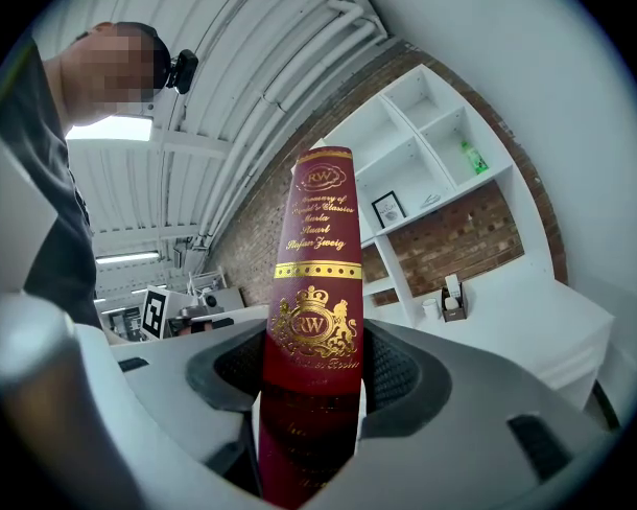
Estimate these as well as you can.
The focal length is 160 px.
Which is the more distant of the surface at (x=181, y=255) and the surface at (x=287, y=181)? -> surface at (x=181, y=255)
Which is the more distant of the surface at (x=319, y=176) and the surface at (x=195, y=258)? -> surface at (x=195, y=258)
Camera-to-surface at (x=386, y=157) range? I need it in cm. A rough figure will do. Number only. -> 65
